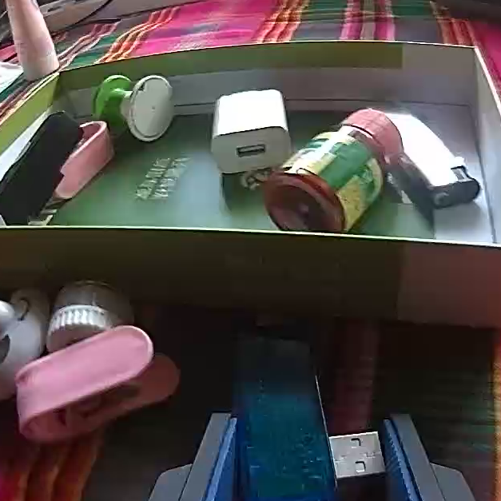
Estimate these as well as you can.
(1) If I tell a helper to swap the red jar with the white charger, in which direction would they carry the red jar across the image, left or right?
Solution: left
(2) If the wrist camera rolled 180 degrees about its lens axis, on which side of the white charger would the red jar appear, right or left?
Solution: left
